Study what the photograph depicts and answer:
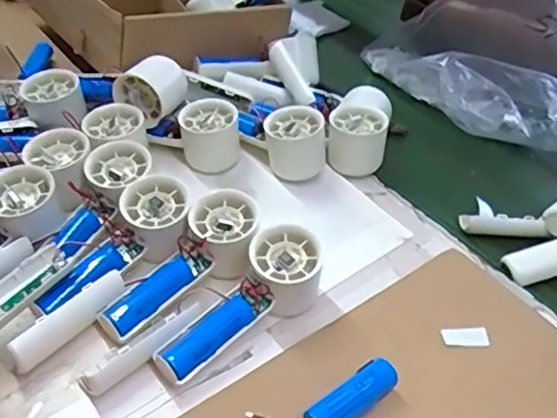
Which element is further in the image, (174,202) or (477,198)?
(477,198)

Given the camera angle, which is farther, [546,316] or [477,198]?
[477,198]

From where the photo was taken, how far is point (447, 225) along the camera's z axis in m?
0.597

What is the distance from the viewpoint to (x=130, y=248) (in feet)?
1.641

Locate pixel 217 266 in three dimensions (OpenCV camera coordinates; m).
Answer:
(-0.049, 0.047, 0.500)

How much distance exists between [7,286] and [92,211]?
100 millimetres

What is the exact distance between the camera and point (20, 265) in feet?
1.515

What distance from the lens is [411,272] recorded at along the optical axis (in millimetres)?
545

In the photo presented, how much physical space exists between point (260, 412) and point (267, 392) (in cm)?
1.7

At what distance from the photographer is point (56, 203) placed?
513 mm

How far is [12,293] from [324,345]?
0.238 m

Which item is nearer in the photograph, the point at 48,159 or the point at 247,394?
the point at 247,394

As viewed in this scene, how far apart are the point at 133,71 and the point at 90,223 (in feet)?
0.542

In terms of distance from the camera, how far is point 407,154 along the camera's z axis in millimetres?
680

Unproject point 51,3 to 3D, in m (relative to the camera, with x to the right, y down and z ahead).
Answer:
(-0.278, -0.251, 0.741)

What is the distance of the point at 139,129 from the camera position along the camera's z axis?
1.917 ft

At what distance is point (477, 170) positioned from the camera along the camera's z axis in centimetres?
67.1

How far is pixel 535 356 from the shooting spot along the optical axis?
49.1 centimetres

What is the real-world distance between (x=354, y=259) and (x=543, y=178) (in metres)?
0.272

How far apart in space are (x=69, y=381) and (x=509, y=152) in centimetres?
52.6

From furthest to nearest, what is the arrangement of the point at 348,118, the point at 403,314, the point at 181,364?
the point at 348,118
the point at 403,314
the point at 181,364

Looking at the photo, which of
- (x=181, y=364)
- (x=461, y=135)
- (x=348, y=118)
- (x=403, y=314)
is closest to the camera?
(x=181, y=364)

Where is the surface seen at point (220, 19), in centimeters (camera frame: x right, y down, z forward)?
(-6.5, -21.0, 67.9)
